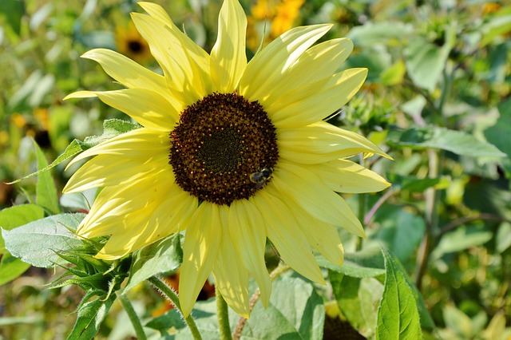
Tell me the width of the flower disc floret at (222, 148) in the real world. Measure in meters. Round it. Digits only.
0.06

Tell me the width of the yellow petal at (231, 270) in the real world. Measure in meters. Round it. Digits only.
0.02

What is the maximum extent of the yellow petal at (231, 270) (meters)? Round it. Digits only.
0.06

